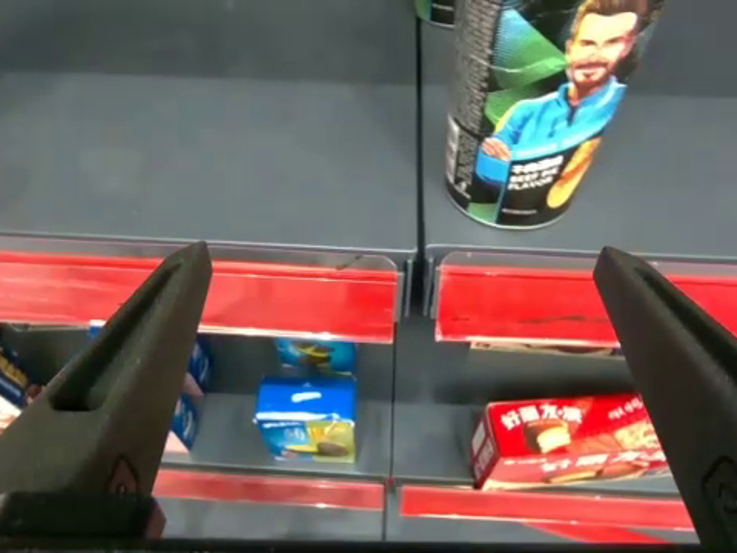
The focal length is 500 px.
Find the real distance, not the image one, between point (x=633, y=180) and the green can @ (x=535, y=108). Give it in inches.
From point (x=633, y=180) to the green can @ (x=535, y=108) it is 4.1 in.

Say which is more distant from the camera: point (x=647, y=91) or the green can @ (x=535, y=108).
Comparing how far point (x=647, y=91) and the green can @ (x=535, y=108) are from the camera, the farther is point (x=647, y=91).

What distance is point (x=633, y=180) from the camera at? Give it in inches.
The z-distance from the camera to point (x=633, y=180) is 10.4 in.

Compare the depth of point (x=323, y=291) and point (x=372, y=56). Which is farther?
From the camera's viewpoint, the farther of point (x=323, y=291) and point (x=372, y=56) is point (x=372, y=56).

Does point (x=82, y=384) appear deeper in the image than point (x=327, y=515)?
No

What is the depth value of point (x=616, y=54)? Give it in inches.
The estimated depth of point (x=616, y=54) from the camera is 7.1 in.

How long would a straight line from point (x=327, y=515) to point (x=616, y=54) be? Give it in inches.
The actual distance between point (x=327, y=515) and point (x=616, y=54) is close to 21.3 in.

